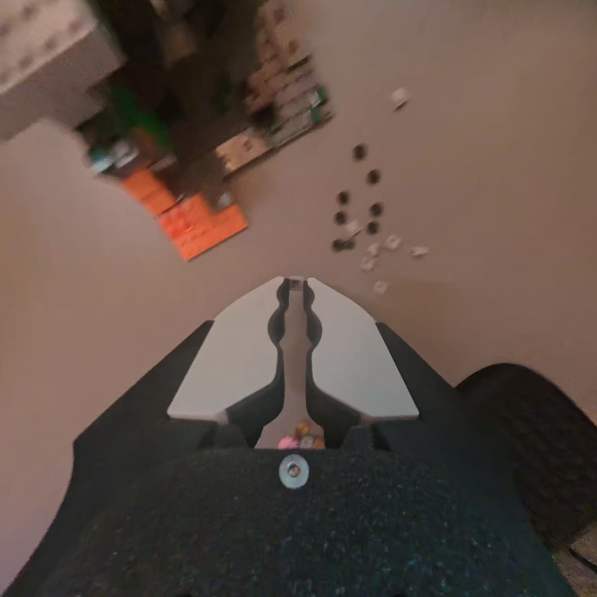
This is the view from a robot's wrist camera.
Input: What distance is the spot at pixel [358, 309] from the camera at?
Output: Approximately 0.102 m.
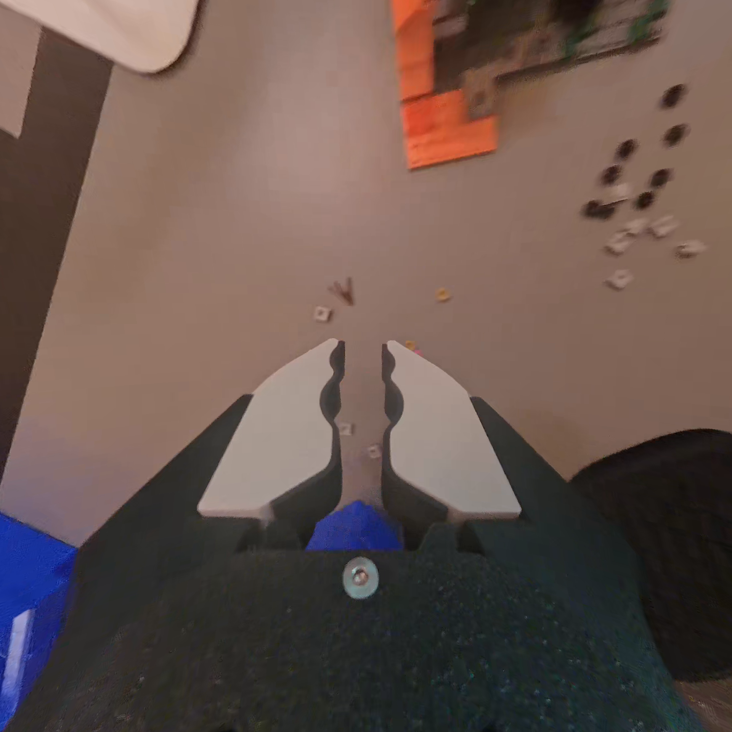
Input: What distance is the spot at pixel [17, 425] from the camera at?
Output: Approximately 0.257 m.
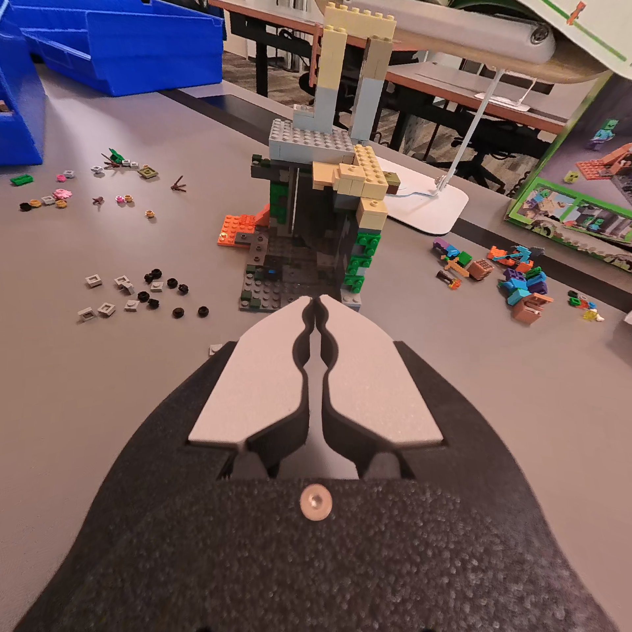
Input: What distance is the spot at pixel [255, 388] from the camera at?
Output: Approximately 0.077 m.
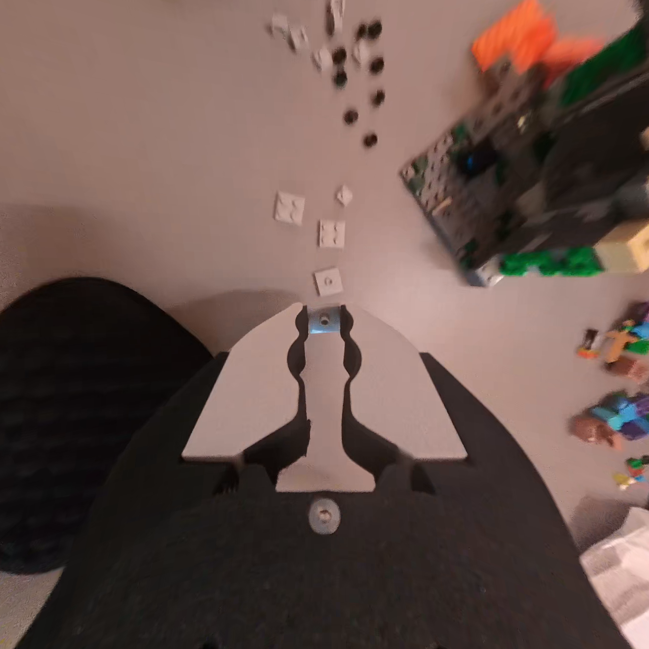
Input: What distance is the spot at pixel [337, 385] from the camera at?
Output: Approximately 0.197 m.
